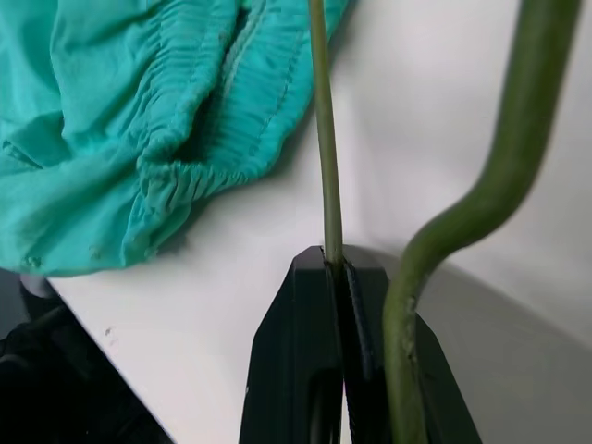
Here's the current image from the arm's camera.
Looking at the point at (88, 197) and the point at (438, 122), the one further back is the point at (88, 197).
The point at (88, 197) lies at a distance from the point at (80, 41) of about 6 centimeters.
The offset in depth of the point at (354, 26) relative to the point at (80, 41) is -3 centimeters.
